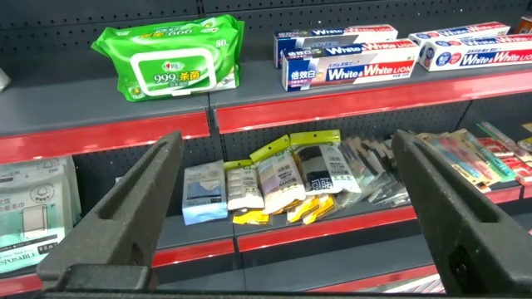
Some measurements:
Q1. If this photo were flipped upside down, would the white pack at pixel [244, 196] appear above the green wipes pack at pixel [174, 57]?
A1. yes

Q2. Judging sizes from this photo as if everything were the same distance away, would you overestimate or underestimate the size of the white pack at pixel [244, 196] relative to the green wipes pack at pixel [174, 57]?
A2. underestimate

